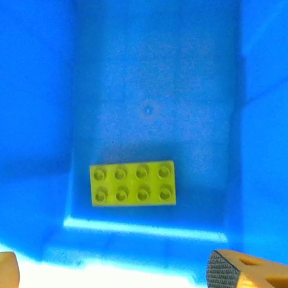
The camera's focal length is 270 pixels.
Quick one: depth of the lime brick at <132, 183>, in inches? 8.1 in
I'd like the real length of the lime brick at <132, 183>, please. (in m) 0.065 m
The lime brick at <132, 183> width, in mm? 33 mm
